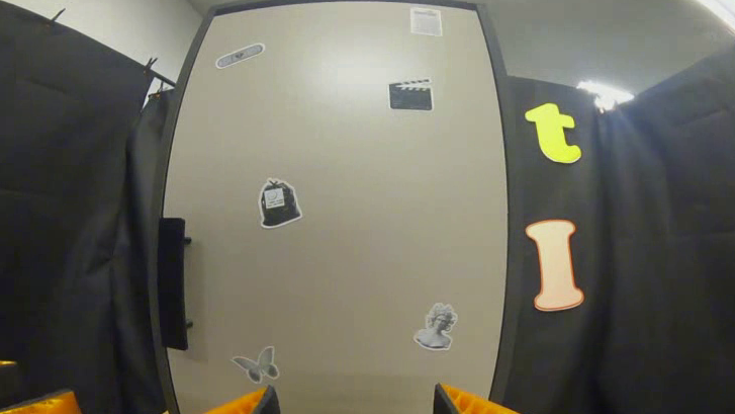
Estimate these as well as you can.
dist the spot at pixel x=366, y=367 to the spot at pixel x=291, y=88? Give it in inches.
~13 inches

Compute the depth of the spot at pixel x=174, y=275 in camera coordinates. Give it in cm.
~26 centimetres

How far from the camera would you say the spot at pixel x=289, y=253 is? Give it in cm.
~29 centimetres

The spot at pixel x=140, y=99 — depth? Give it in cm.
~109 centimetres

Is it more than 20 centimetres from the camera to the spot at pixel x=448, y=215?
yes

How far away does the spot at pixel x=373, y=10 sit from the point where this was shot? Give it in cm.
~34 centimetres

